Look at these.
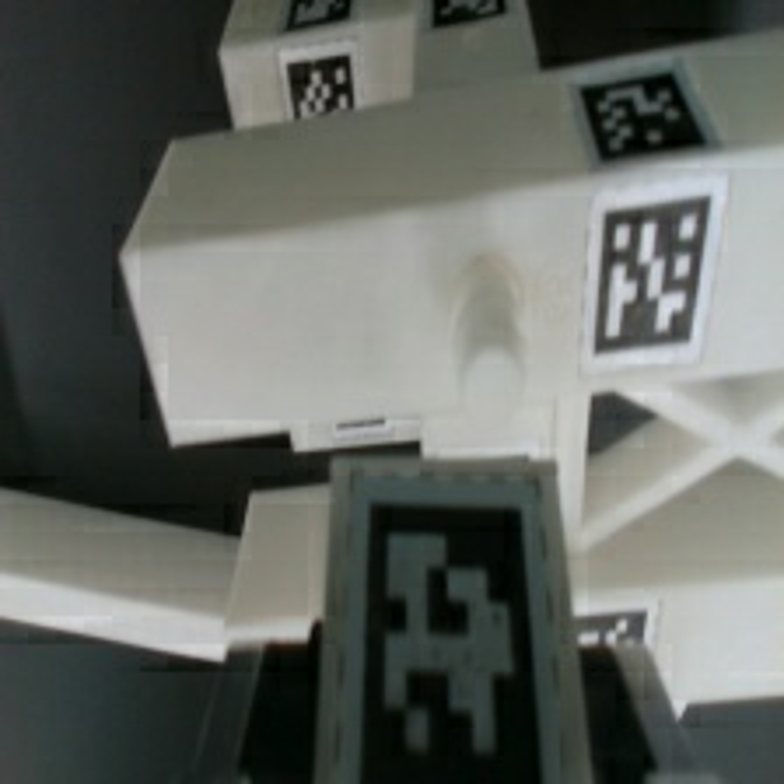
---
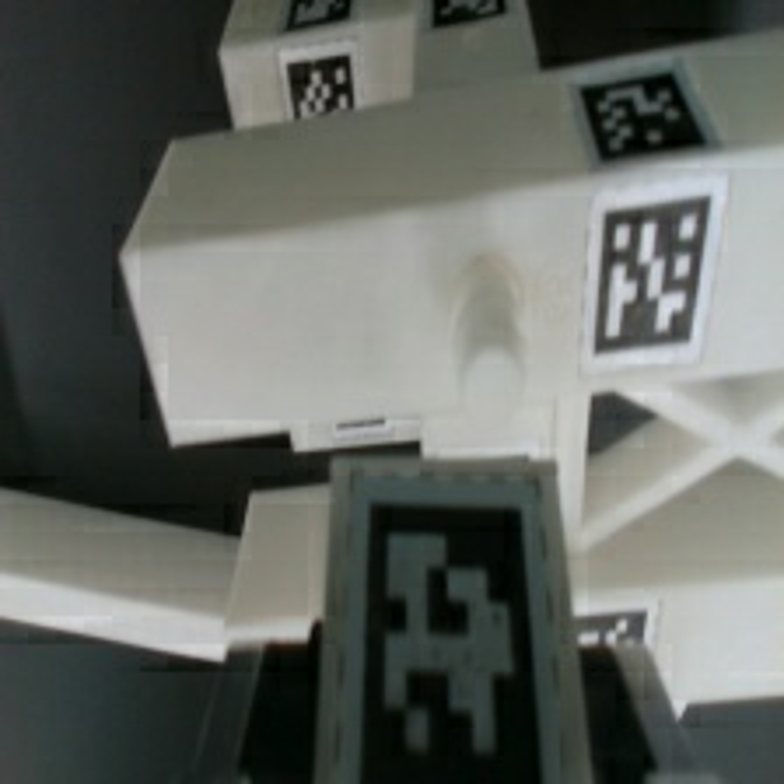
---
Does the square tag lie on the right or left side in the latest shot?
right
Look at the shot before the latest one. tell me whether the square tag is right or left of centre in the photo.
right
